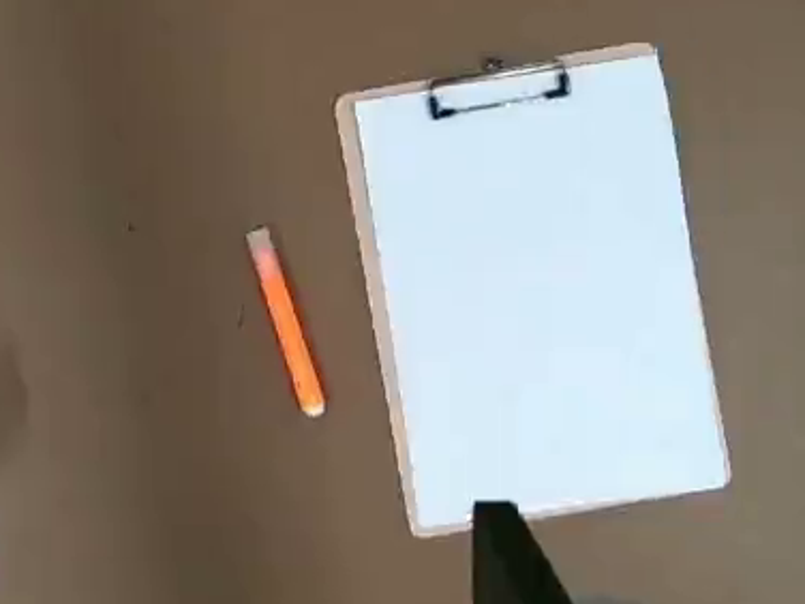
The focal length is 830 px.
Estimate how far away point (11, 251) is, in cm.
58.2
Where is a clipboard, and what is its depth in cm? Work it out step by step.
Location: (534, 292)
Endpoints: (496, 73), (570, 512)
Size in pixels = sqrt((570 - 496)**2 + (512 - 73)**2) = 445 px
Physical size ~ 30.6 cm
Depth = focal length * physical size / size in pixels = 830 * 30.6 / 445 = 57.1 cm
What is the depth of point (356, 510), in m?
0.571
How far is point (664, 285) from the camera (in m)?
0.568
